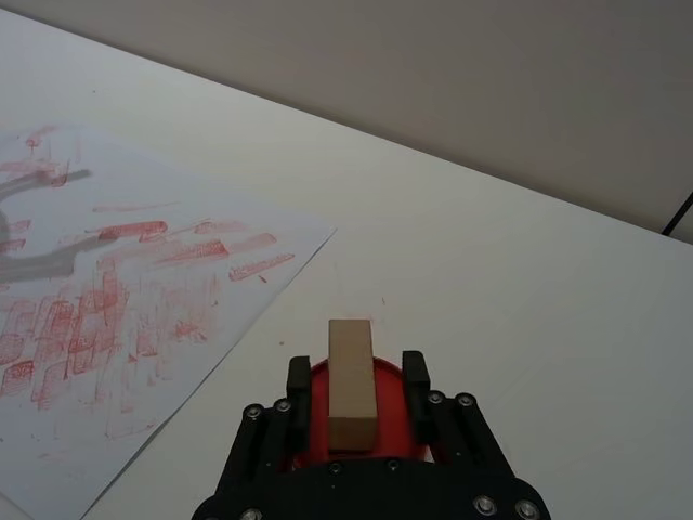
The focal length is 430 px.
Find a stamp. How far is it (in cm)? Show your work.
Position in the image: (351, 380)
Edge pixels: (352, 320), (352, 452)
Size in pixels = 452 - 320 = 132 px
True size ≈ 5.0 cm
Distance = focal length × true size / size in pixels = 430 × 5.0 / 132 = 16.3 cm
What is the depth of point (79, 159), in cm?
35.0
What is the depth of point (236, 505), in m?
0.098
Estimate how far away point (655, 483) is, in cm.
19.3
